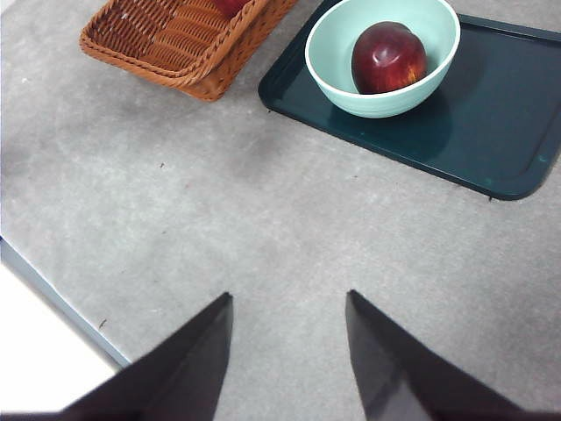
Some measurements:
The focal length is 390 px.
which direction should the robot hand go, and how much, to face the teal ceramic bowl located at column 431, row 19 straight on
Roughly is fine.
Right 0.12 metres, up 0.10 metres.
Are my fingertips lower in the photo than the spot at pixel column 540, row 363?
No.
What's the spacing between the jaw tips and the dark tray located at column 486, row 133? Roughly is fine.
0.26 metres.
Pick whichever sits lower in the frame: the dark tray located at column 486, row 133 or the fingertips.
The fingertips.
